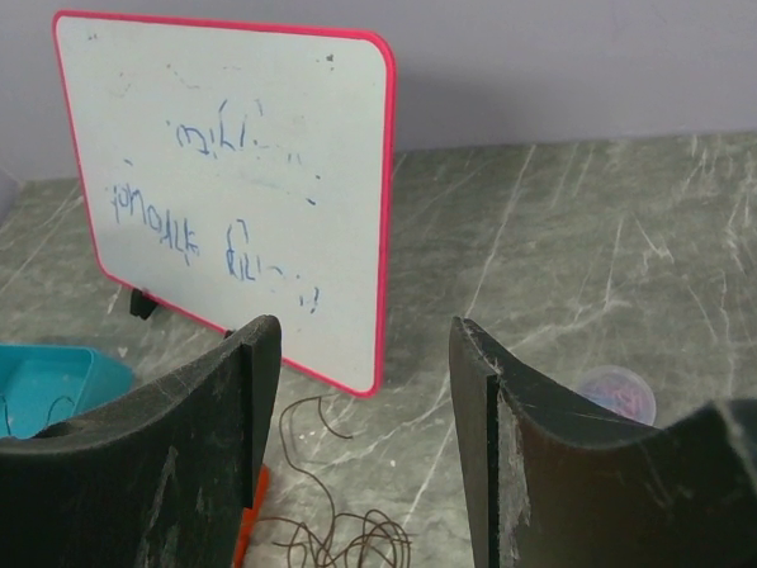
Quick one: lateral offset from the jaws to the orange block?
(A) right: 2.2 centimetres (B) left: 2.2 centimetres
B
What depth does the camera see the orange block at?
(A) 10.8 centimetres (B) 5.6 centimetres
A
